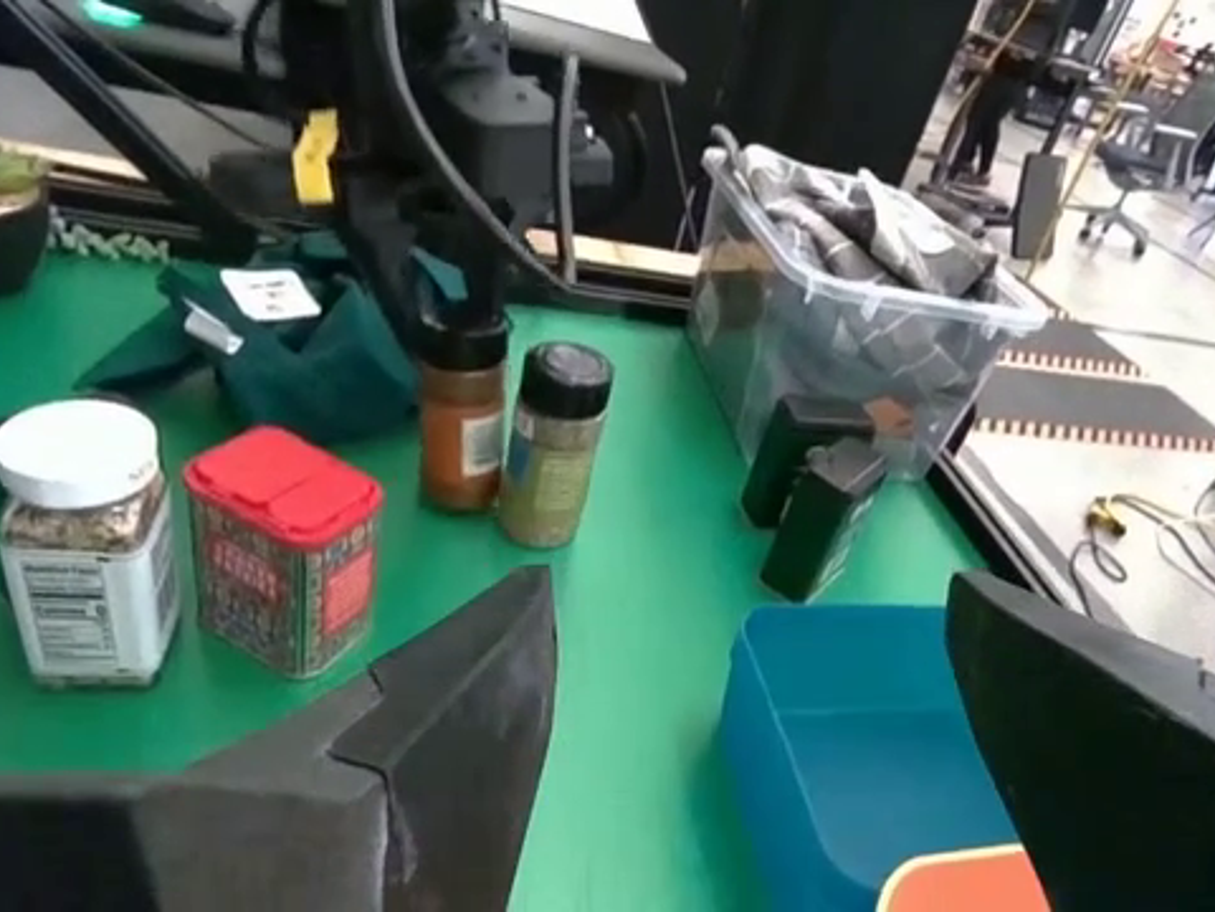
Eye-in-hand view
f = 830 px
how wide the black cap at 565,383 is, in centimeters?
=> It's about 4.2 centimeters across.
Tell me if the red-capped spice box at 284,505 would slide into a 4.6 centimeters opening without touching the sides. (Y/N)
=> N.
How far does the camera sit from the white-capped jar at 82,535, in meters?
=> The white-capped jar at 82,535 sits about 0.273 meters away.
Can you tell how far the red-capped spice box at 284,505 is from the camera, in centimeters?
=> I'd say 31.0 centimeters.
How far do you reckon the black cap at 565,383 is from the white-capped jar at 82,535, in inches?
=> It's about 7.8 inches.
